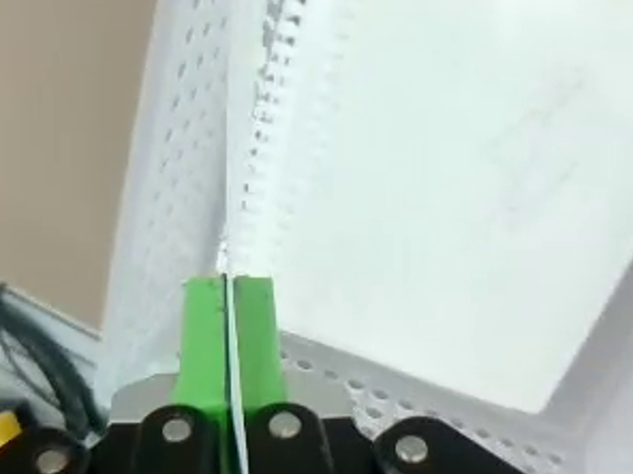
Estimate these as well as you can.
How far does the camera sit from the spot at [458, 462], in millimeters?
It's roughly 101 mm from the lens.

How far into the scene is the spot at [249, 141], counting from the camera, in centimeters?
Its depth is about 30.9 cm.

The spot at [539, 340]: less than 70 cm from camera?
Yes.

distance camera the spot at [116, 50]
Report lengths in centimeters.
Looks like 31.7 cm.

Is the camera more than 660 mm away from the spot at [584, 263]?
No.

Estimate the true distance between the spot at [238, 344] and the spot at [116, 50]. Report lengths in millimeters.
Around 222 mm.

